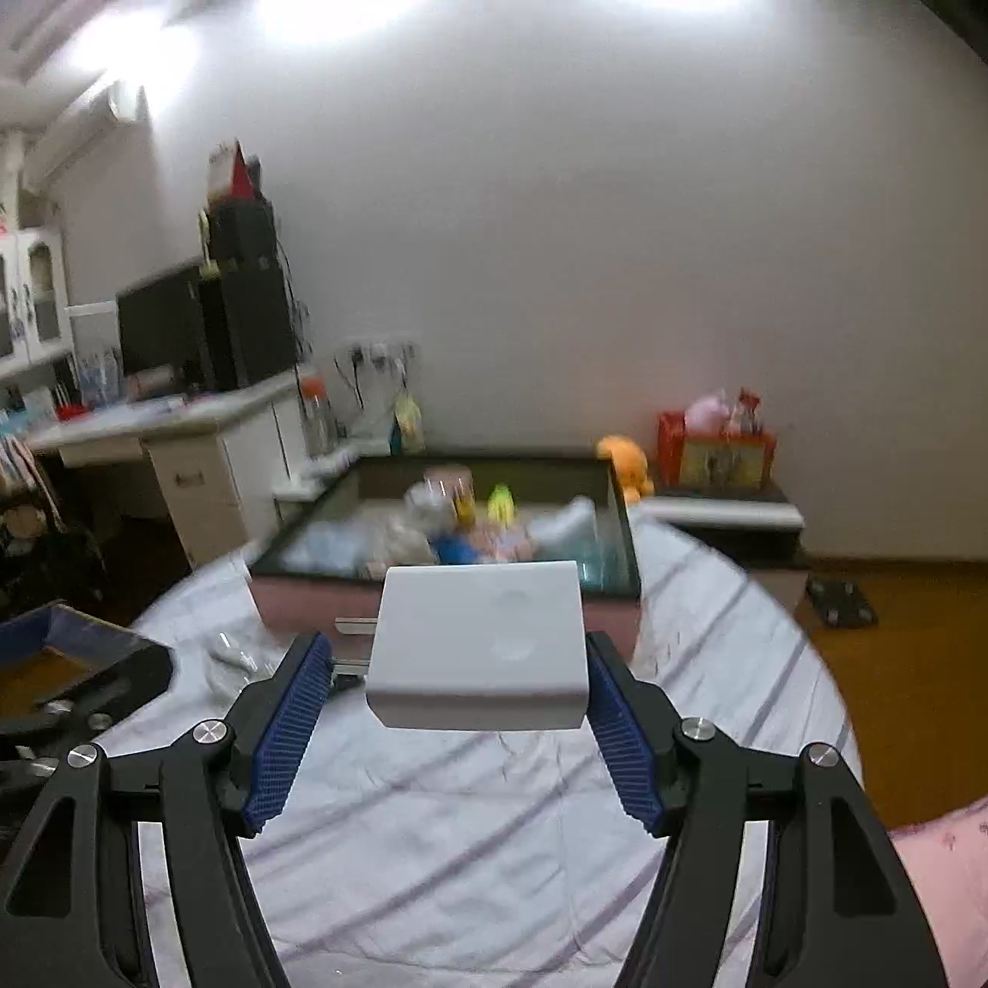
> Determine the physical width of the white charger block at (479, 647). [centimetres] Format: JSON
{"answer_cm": 5}
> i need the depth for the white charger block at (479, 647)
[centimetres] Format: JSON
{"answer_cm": 10}
